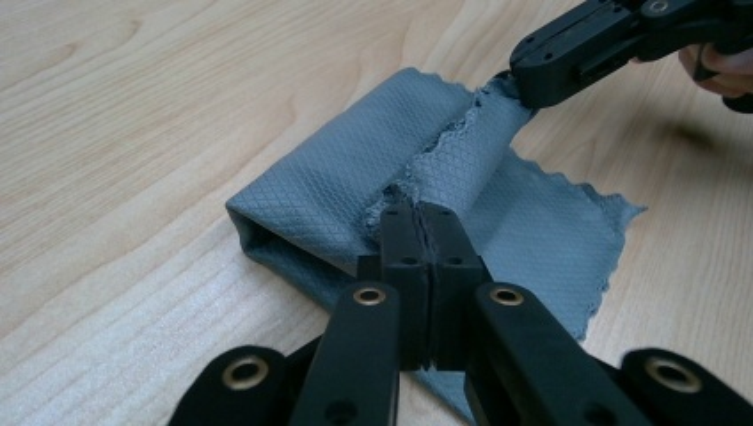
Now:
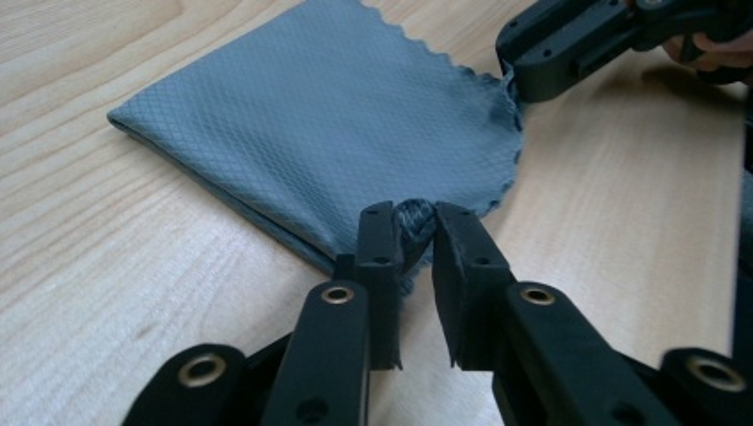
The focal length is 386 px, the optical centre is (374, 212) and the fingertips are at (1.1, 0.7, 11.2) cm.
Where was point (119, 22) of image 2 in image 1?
[242, 134]
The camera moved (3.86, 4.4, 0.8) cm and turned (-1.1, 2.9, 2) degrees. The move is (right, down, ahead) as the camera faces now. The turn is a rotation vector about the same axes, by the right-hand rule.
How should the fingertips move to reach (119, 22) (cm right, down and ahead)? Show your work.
In image 1: (242, 134)
Lens distortion: small
Corrected for the turn = (242, 134) rotated by (1.1, -2.9, -2) degrees = (216, 130)
Shift in y = 130 - 22 = 108 px
Pixels from centre = 130 - 212 = -82 px
Depth = (focal length * move down - pixels from centre * move ahead) / shift = (386 * 4.4 - (-82) * 0.8) / 108 = (1698.4 - (-65.6)) / 108 = 1764 / 108 = 16.3 cm
Right of the camera ~ -10.9 cm
Down from the camera ~ -8.2 cm
From the fingertips = (right, down, depth) - fingertips = (-10.9, -8.2, 16.3) - (1.1, 0.7, 11.2) = (-12.0, -8.9, 5.1) cm
Between the fingers? no
